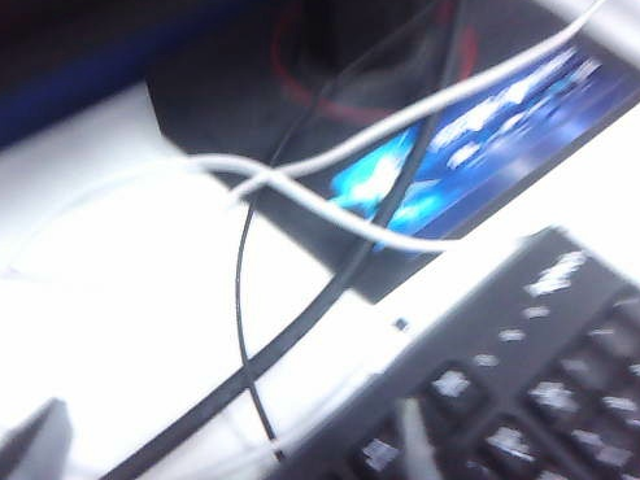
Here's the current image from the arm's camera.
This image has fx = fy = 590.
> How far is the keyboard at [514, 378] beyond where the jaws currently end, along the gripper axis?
It's 9.6 centimetres.
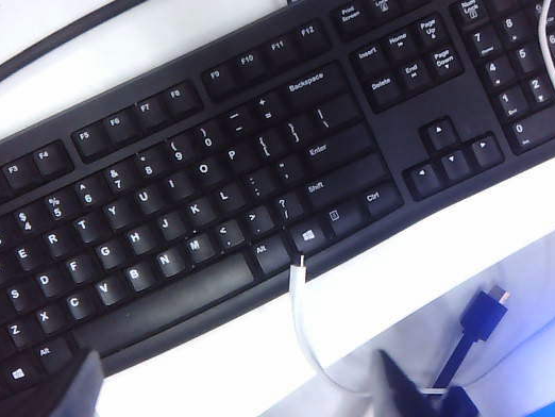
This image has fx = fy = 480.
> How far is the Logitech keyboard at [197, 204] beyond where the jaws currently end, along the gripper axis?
It's 16.9 centimetres.
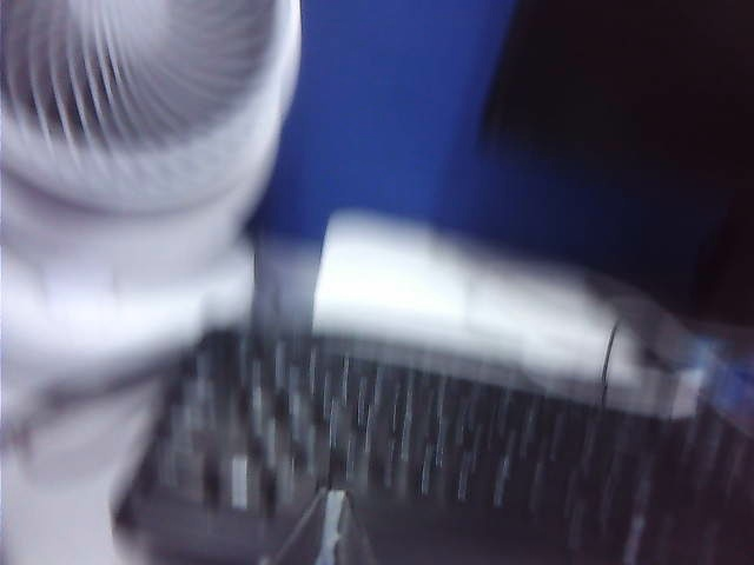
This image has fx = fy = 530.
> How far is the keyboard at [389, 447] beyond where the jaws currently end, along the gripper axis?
It's 13.4 centimetres.
